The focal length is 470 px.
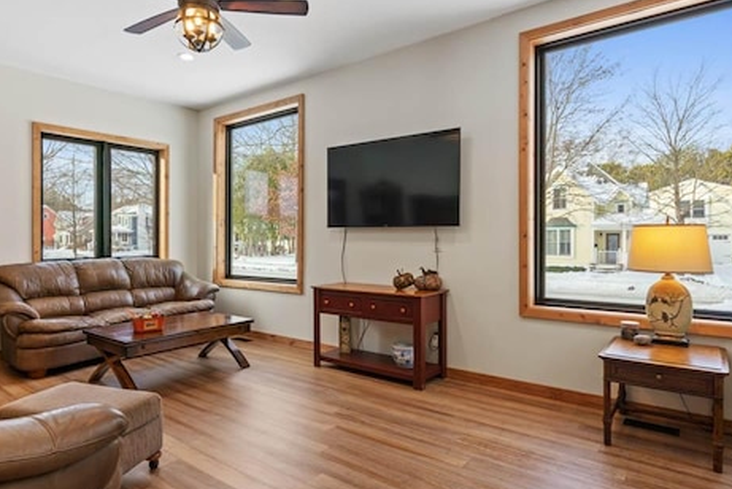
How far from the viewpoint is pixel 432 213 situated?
3987 mm

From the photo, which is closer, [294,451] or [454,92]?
[294,451]

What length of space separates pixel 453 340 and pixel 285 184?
2.58 metres

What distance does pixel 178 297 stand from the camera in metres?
5.34

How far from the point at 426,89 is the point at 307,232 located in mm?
1903

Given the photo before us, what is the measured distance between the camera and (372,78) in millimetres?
4477

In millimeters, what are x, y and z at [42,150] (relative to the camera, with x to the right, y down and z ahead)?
(-3473, -1012, 4672)

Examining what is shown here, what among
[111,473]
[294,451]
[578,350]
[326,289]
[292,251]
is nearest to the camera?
[111,473]

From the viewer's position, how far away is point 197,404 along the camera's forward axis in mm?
3267

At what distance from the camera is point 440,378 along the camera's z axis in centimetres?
399

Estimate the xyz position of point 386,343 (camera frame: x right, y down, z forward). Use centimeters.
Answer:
(17, 91, 436)

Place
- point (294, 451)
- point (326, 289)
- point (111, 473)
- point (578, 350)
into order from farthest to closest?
point (326, 289)
point (578, 350)
point (294, 451)
point (111, 473)

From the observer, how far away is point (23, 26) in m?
3.48

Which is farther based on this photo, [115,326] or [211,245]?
[211,245]

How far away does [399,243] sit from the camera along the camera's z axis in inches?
171

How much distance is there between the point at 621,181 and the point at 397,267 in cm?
187

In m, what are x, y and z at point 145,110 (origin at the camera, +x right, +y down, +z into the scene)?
(-2.77, -1.68, 5.56)

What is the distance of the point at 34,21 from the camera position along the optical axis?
3.41 meters

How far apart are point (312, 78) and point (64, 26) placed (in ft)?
7.61

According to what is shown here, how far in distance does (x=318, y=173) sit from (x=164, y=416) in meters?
2.79

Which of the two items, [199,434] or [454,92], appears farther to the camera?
[454,92]

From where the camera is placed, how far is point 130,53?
4.10m

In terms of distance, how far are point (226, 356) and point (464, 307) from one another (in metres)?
2.37
